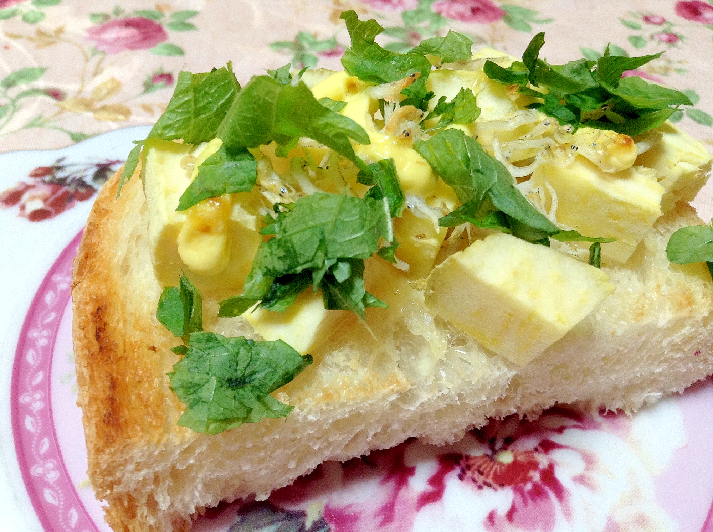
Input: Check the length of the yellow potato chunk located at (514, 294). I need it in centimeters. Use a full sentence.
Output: The length of the yellow potato chunk located at (514, 294) is about 2.5 centimeters.
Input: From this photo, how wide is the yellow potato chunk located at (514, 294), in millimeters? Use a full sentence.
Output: The yellow potato chunk located at (514, 294) is roughly 17 millimeters across.
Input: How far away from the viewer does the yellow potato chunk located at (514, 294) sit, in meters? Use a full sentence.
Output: In camera coordinates, the yellow potato chunk located at (514, 294) has a depth of 0.098 meters.
